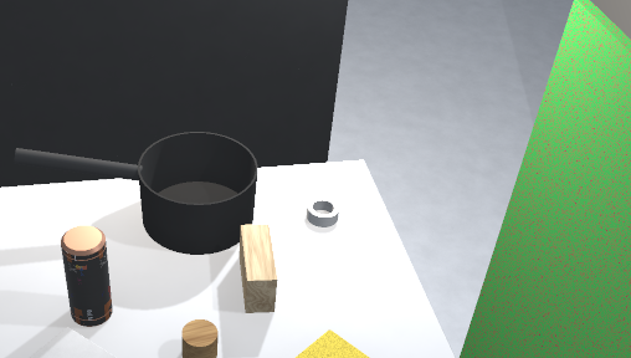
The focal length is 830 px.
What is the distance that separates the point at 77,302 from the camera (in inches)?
40.12

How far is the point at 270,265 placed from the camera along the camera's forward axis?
1083 millimetres

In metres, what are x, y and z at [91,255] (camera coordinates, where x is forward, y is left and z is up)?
(0.972, 0.266, -0.090)

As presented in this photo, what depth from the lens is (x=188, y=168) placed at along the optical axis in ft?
4.189

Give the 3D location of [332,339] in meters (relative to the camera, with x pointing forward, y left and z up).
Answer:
(1.037, -0.021, -0.202)

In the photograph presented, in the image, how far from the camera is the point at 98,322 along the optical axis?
1045 millimetres

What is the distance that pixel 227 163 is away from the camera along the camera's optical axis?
126.4 centimetres

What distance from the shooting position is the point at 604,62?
123.8 cm

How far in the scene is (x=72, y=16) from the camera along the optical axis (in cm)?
133.9

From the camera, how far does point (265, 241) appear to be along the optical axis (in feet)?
3.666

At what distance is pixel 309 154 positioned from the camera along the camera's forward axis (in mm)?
1635

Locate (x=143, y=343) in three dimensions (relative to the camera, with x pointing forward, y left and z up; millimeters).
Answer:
(1037, 218, -208)

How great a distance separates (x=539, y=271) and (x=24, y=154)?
2.883ft

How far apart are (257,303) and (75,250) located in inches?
9.93
